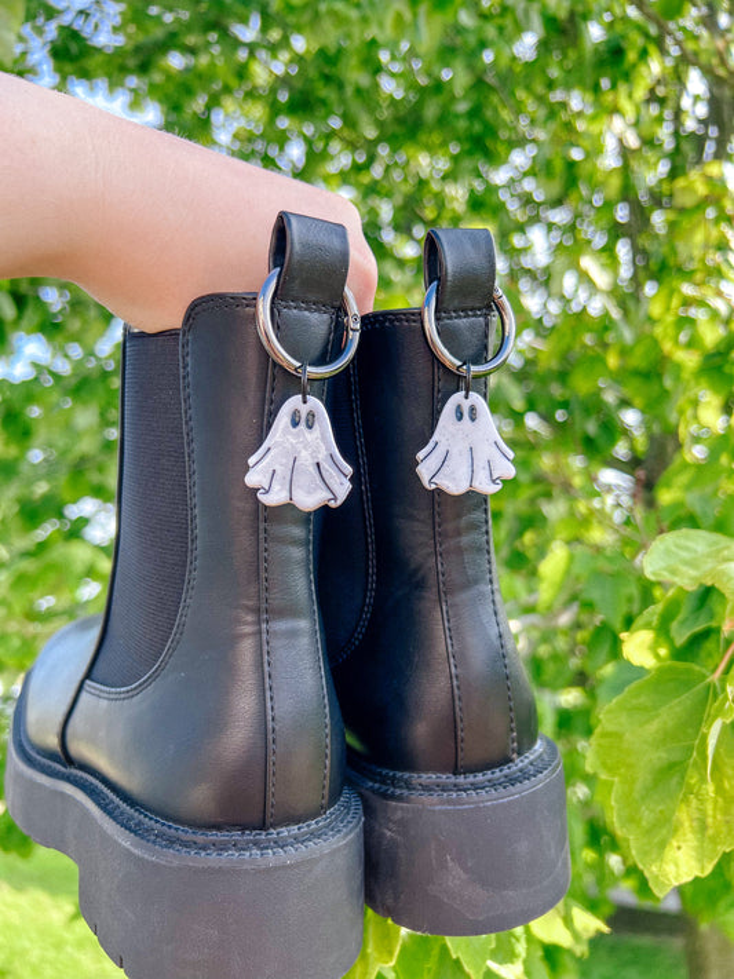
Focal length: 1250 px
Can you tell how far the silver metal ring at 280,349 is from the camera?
382 millimeters
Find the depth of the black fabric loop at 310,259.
378 millimeters
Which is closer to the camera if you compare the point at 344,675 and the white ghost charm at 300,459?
The white ghost charm at 300,459
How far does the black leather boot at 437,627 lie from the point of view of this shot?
430 millimeters
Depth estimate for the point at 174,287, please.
406 millimeters
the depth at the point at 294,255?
375 millimeters
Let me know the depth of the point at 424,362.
416 millimeters
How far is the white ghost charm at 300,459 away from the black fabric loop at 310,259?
61 millimeters
